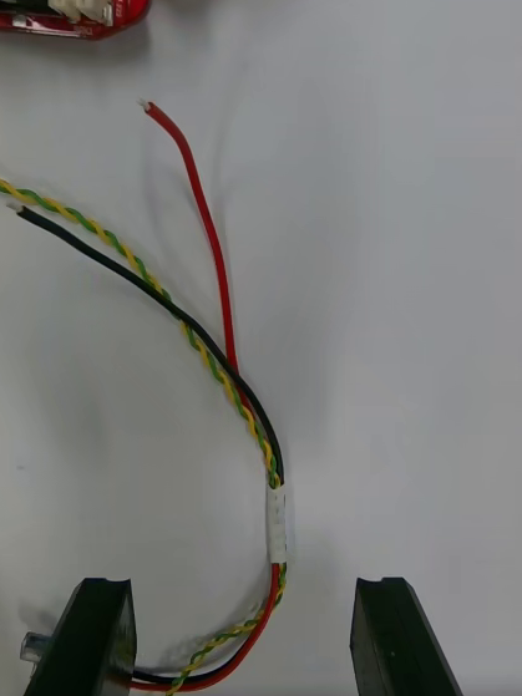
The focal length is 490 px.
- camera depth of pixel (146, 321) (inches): 4.5
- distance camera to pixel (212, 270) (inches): 4.4
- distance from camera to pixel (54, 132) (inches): 4.0
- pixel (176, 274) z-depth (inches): 4.3
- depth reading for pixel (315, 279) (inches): 4.4
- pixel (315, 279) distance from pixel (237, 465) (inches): 2.0
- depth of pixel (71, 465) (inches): 4.9
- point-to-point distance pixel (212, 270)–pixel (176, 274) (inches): 0.3
